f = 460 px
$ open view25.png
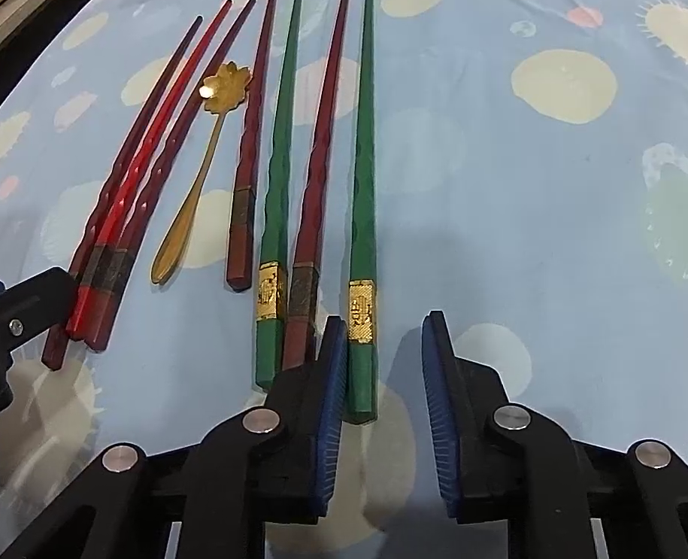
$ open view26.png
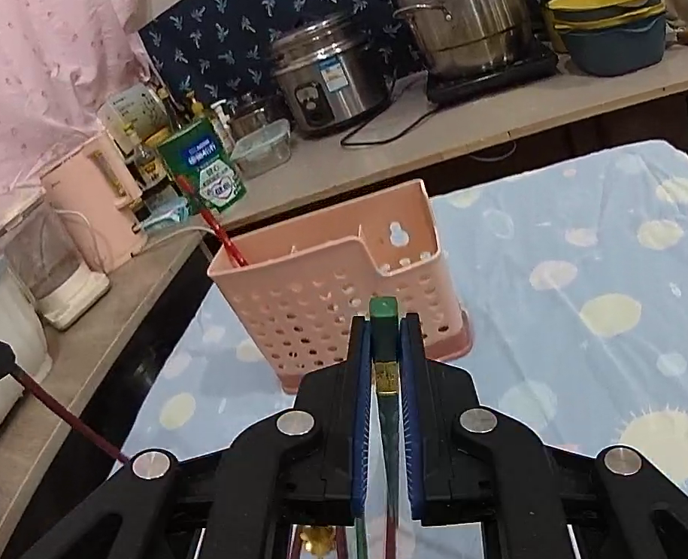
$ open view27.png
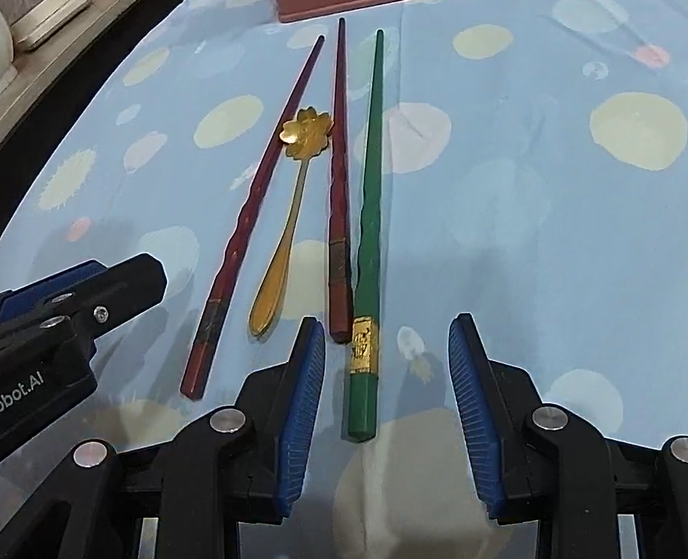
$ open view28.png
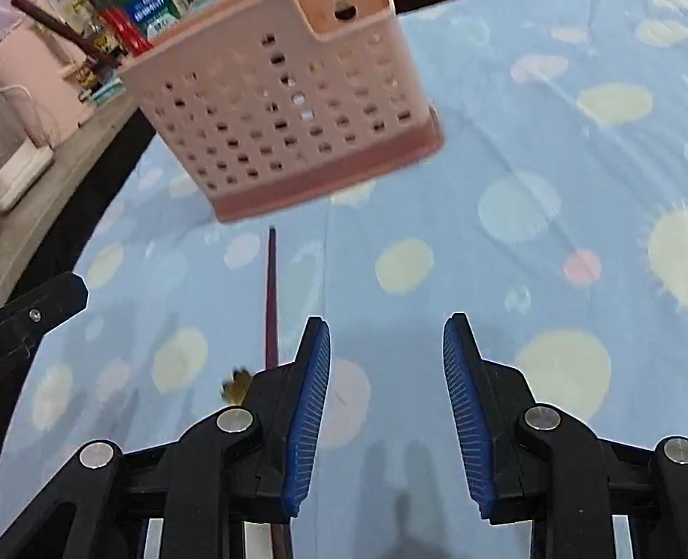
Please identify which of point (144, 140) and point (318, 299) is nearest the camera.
point (318, 299)
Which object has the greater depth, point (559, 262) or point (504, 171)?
point (504, 171)
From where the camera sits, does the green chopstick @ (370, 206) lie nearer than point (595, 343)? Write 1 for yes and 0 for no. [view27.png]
0
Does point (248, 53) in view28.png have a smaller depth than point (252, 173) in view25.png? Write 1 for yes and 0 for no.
0
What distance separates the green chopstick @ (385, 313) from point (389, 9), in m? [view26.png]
1.232
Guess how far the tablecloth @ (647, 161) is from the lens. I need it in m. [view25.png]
0.135
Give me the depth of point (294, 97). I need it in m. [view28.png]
0.275
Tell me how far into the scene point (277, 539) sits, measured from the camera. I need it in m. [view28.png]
0.184
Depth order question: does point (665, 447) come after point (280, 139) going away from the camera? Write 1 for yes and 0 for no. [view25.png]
0
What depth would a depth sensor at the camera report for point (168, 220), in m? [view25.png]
0.175
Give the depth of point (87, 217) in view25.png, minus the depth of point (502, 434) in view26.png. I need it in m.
0.115
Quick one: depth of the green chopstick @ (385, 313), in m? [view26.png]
0.123
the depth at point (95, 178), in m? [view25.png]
0.204
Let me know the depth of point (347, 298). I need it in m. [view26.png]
0.362
